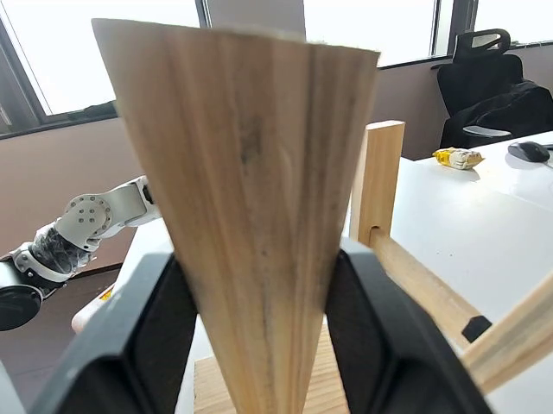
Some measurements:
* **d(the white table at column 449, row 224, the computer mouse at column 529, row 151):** 41.0 cm
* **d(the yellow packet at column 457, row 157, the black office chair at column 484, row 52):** 122.1 cm
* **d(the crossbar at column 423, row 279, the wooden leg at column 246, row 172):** 19.6 cm
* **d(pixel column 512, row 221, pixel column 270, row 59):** 59.1 cm
